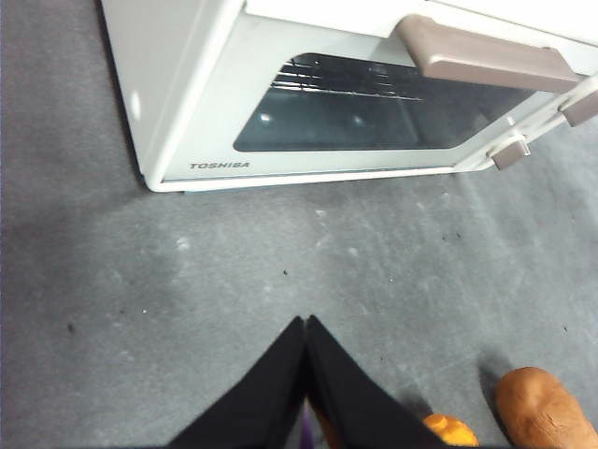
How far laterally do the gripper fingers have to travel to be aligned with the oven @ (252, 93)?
Left by 2.8 cm.

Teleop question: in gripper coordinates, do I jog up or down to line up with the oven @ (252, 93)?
Up.

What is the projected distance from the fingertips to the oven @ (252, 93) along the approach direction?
11.7 cm.

